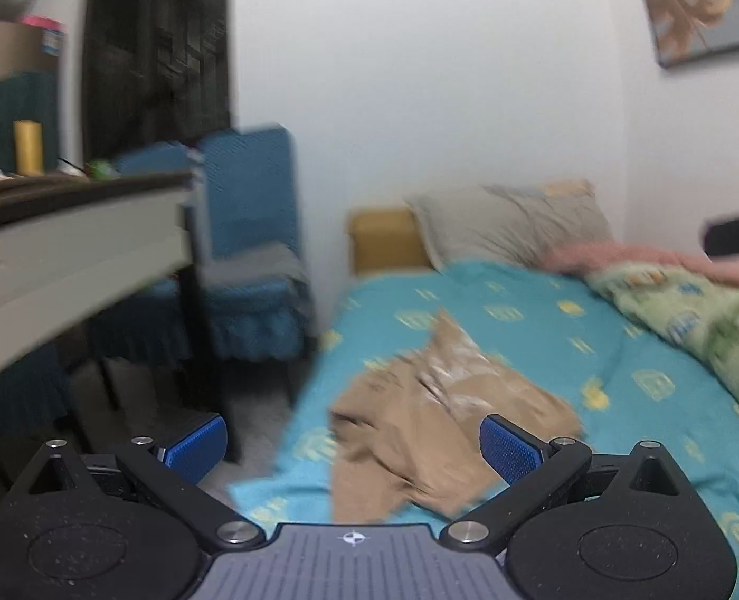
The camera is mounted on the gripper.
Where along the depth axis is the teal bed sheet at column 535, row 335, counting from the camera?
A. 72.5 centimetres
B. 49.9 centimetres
A. 72.5 centimetres
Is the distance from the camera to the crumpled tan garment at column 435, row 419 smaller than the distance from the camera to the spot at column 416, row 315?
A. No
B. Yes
B. Yes
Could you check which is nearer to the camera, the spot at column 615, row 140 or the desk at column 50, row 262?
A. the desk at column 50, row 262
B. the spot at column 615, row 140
A. the desk at column 50, row 262
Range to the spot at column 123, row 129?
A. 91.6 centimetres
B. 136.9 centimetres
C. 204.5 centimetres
B. 136.9 centimetres
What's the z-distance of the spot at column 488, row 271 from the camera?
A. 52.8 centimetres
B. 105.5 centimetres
B. 105.5 centimetres
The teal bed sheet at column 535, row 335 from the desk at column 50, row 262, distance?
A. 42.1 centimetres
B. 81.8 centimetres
B. 81.8 centimetres
